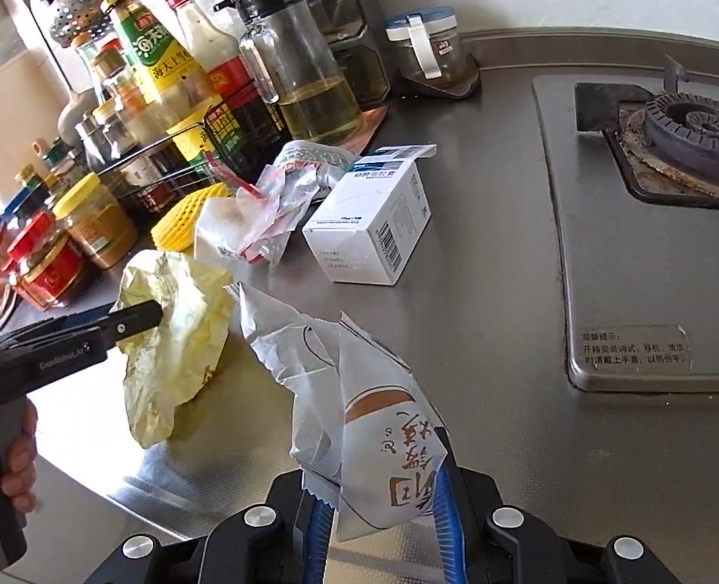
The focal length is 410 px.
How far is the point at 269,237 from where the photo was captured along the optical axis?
10.86 inches

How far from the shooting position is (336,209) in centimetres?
22.9

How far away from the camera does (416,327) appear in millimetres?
209

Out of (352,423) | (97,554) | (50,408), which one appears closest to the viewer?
(352,423)

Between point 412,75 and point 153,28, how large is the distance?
0.287m

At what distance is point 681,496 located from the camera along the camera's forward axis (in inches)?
4.09

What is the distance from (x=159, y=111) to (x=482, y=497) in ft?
1.388

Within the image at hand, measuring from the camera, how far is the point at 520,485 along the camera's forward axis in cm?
13.6

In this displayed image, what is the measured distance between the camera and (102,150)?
16.31 inches

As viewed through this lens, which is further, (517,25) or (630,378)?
(517,25)

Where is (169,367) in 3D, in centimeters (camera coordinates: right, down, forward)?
(-11.0, 4.1, 21.3)

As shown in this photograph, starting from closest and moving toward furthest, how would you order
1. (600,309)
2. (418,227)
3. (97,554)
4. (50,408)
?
(600,309), (418,227), (50,408), (97,554)

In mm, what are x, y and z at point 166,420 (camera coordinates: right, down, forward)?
(-113, 71, 207)

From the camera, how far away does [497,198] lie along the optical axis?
0.867 feet

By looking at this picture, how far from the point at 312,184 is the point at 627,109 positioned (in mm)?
288

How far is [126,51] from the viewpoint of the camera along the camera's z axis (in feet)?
0.982

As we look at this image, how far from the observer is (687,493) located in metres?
0.103

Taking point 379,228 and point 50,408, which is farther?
point 50,408

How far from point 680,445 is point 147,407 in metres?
0.268

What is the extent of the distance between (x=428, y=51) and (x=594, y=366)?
14.63 inches

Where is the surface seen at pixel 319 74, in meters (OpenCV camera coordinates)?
(-0.041, -0.216, 0.360)

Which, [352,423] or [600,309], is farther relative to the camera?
[600,309]

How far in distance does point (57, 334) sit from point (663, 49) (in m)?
0.677
